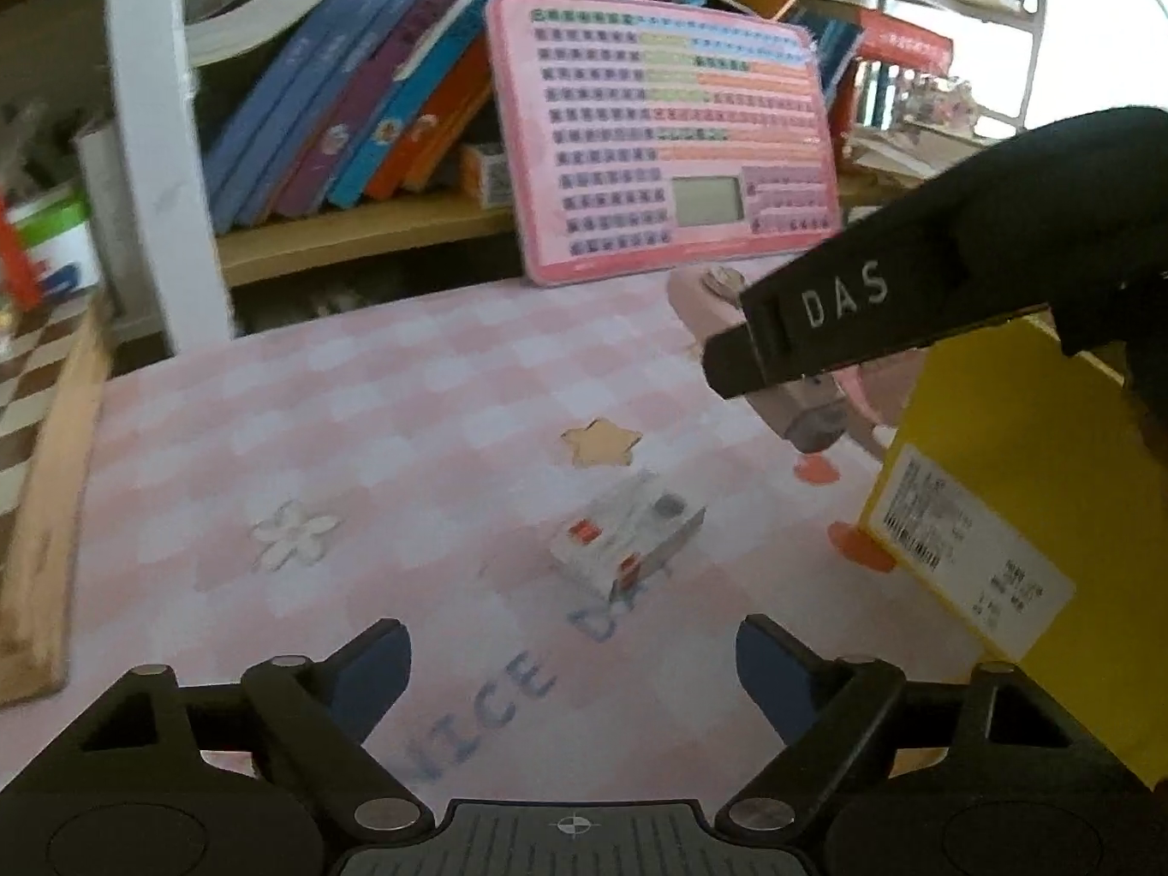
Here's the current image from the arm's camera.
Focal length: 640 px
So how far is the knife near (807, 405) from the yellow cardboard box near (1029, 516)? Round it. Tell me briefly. Approximately 4 inches.
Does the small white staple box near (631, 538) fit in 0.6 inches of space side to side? no
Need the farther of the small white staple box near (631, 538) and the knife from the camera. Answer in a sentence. That would be the small white staple box.
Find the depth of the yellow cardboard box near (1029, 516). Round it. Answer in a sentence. The camera is 7 inches from the yellow cardboard box near (1029, 516).
